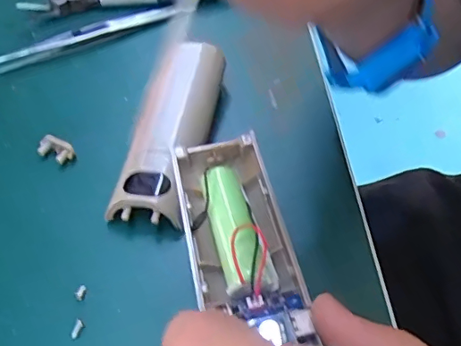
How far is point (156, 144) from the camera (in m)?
0.225
